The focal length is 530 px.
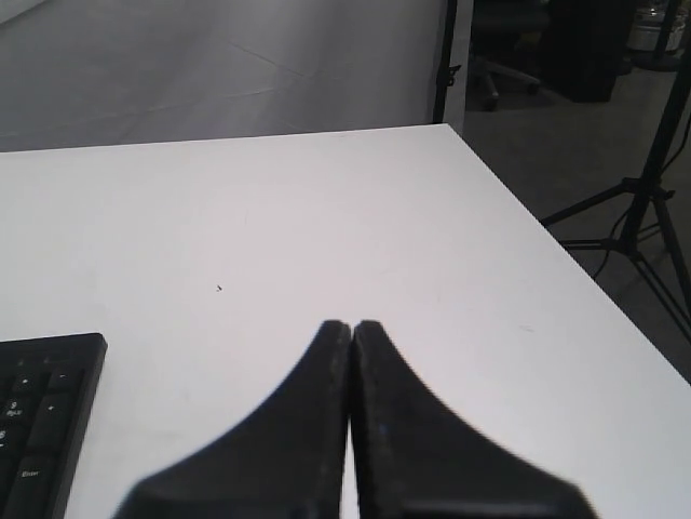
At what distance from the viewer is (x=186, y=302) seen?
1.325ft

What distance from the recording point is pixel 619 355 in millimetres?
361

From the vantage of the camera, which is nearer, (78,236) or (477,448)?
(477,448)

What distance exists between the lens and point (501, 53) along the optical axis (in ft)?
11.04

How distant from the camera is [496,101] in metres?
2.86

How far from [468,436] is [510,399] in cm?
28.3

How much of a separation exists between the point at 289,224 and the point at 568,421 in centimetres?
28.4

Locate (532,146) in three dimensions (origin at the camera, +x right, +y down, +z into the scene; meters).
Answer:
(0.848, -0.413, 2.410)

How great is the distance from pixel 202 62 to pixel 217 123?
0.12 m

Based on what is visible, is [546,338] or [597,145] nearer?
[546,338]

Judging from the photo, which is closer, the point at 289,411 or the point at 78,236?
the point at 289,411

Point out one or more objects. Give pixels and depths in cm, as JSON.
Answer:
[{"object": "tripod", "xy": [642, 207], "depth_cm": 131.1}]

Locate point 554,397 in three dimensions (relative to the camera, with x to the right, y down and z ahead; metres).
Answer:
(0.129, 0.098, 0.331)

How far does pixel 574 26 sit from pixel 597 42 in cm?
15.3

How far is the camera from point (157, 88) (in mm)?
1037

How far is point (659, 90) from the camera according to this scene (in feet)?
10.11

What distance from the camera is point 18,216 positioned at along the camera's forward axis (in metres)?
0.50

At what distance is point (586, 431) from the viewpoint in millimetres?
310
